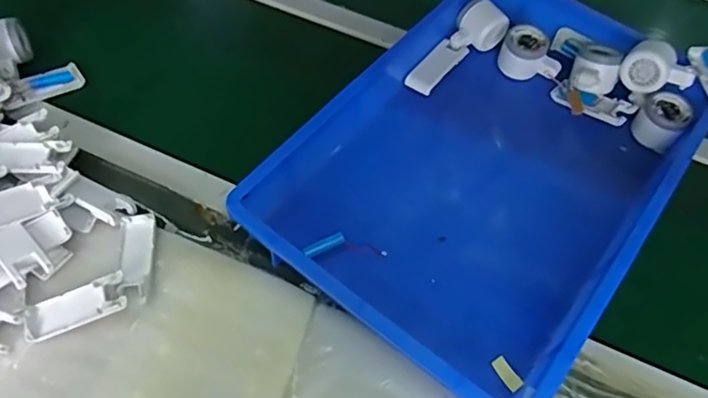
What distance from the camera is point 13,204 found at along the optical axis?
0.598 meters

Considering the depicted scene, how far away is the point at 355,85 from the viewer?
2.232 feet

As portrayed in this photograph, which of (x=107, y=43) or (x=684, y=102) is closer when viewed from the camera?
(x=684, y=102)

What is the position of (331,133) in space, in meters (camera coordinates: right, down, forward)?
(-0.027, -0.078, 0.680)

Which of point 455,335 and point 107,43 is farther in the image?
point 107,43

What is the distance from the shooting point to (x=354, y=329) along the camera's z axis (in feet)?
1.938

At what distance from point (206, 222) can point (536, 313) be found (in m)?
0.379

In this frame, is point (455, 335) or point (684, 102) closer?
point (455, 335)

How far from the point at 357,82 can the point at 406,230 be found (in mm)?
187

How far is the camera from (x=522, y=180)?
0.709m

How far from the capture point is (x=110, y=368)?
1.836ft

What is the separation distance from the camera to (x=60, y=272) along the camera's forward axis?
60.5 cm

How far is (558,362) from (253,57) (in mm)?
875

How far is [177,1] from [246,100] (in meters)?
0.232

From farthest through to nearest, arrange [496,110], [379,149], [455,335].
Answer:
1. [496,110]
2. [379,149]
3. [455,335]

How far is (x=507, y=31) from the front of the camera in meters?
0.793

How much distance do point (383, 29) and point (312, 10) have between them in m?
0.118

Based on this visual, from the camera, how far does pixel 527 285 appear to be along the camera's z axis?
0.631 m

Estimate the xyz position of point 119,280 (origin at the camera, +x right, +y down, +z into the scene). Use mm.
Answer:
(-241, 84, 586)

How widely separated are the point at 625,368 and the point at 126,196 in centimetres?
57.5

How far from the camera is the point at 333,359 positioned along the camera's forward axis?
0.573 meters

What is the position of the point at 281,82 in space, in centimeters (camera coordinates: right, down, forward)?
(-15.1, -24.3, 119.4)

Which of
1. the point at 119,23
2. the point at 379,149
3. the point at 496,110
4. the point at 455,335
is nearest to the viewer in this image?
the point at 455,335
